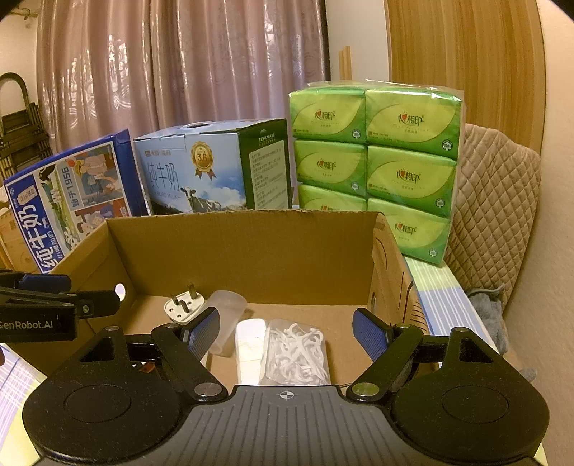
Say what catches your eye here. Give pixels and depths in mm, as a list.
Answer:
- plug (183, 306): 297 mm
- quilted chair (494, 200): 473 mm
- floss picks (295, 352): 233 mm

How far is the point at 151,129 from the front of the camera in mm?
1193

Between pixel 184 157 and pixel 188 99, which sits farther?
pixel 188 99

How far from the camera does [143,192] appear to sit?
1.557 ft

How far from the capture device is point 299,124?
1.292 feet

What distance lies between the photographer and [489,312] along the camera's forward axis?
51.9cm

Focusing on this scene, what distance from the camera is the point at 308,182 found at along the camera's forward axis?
1.448ft

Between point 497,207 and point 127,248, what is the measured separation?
72.6 cm

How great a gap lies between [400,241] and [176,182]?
0.370 meters

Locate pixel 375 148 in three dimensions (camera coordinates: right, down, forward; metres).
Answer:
(0.123, -0.138, 0.339)

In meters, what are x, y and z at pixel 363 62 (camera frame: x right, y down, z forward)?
(0.203, -0.488, 0.562)

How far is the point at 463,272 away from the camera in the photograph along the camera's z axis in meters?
0.556

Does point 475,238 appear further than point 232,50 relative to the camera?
No

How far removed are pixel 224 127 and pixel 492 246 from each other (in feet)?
2.096

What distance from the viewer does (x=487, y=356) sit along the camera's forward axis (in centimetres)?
6.3

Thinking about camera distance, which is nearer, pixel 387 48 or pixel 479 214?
pixel 387 48

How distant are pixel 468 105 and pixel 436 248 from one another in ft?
1.202

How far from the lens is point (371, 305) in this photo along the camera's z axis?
11.46 inches
